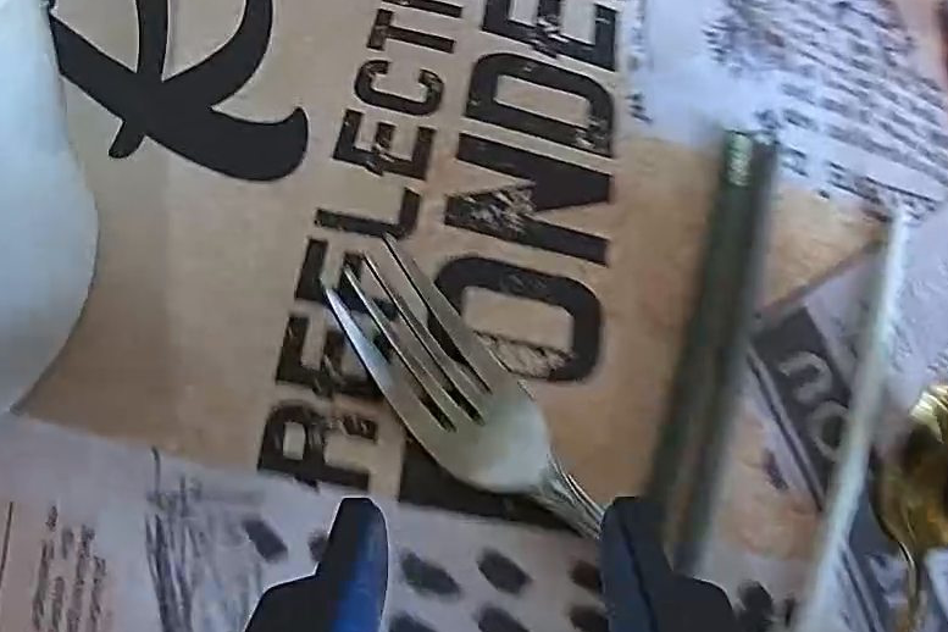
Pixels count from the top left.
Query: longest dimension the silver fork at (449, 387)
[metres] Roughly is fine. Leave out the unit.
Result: 0.07
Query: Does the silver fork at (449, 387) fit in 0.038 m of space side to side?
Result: yes
